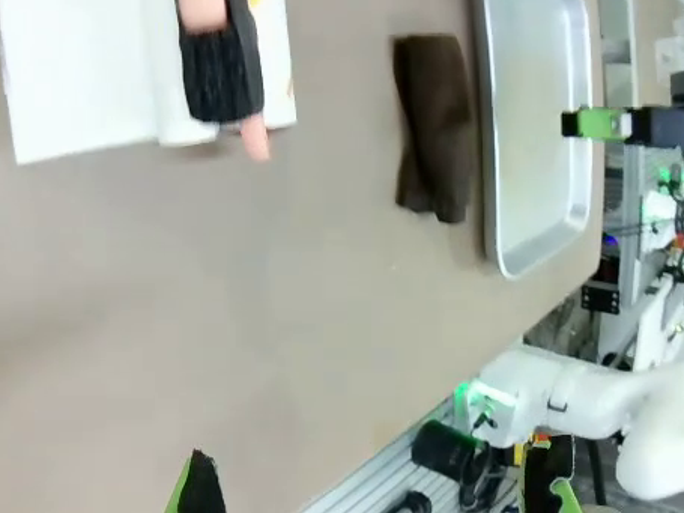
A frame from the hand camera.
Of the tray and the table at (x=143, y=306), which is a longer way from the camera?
The tray.
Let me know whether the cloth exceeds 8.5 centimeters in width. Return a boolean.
False
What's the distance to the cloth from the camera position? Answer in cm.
44.5 centimeters.
